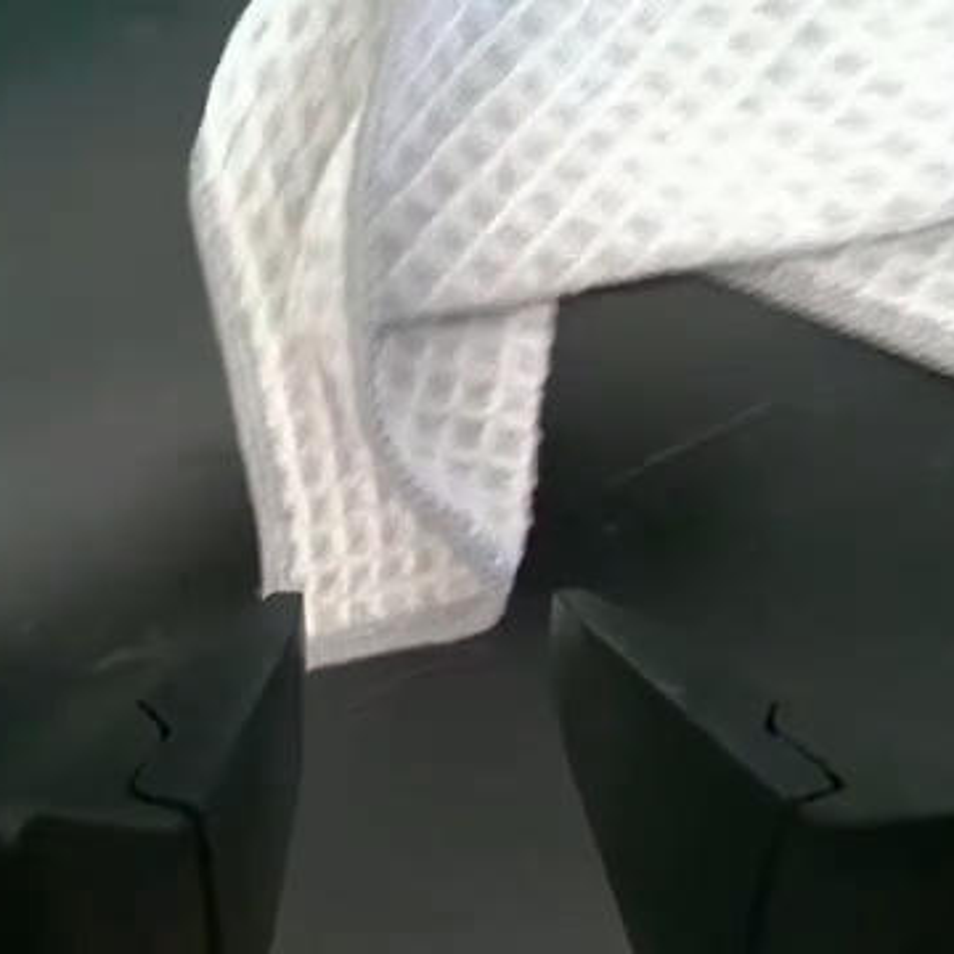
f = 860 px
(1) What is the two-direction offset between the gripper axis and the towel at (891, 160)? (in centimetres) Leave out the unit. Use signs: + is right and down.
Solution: (7, -6)
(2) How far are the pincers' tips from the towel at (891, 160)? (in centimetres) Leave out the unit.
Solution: 10
